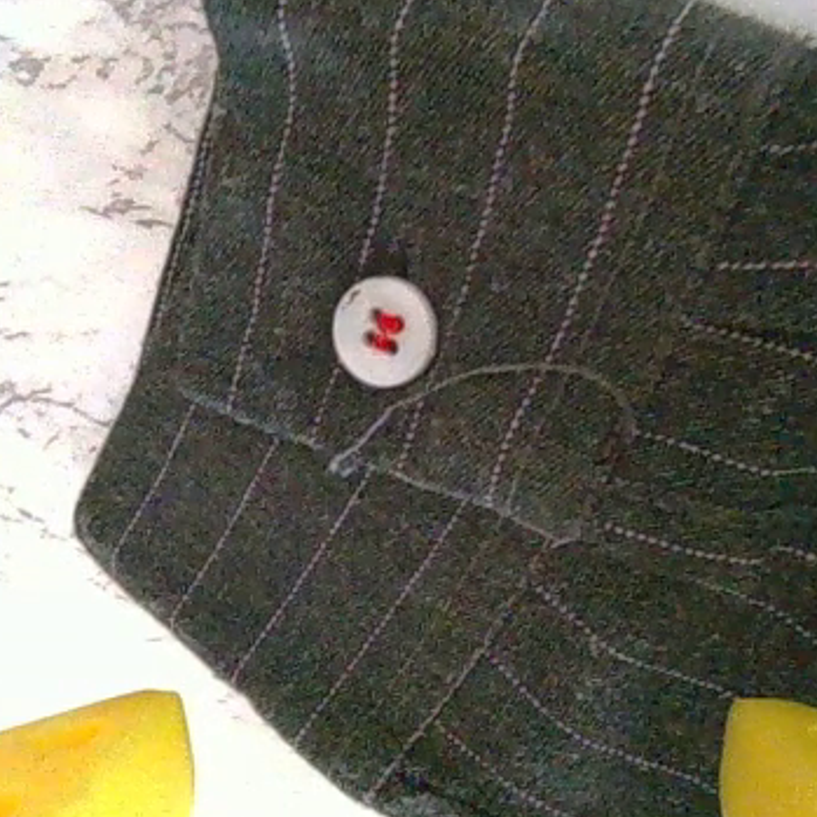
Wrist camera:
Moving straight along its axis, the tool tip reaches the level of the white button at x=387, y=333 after 2.2 cm.
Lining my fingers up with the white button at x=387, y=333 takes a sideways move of 0.8 cm to the left.
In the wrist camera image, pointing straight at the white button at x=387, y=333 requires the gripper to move up.
